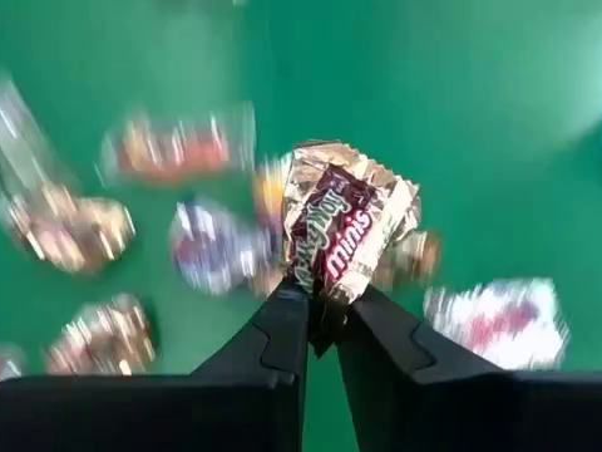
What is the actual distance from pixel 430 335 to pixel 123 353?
0.12 metres

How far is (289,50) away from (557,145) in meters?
0.15

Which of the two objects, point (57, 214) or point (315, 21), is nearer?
point (57, 214)

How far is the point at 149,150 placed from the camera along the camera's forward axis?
195mm

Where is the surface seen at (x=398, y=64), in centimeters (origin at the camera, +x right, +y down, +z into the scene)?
(5.6, -9.3, 23.6)

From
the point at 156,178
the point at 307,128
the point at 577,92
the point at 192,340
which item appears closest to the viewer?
the point at 192,340

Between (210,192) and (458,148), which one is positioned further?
(458,148)

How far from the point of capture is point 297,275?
0.10 metres

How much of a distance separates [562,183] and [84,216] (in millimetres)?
227

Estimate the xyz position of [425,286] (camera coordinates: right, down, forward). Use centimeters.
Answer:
(5.4, 2.6, 17.9)

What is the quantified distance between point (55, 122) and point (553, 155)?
257 mm

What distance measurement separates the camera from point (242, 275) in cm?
16.7

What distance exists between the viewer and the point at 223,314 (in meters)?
0.17

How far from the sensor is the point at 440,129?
21.8 centimetres

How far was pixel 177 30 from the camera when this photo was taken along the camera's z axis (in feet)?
0.77

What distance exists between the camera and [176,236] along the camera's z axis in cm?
17.1

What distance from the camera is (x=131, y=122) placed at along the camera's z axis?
205 mm

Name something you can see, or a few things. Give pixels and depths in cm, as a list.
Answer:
- small gold-and-brown wrapped candy (332, 226): 9.6 cm
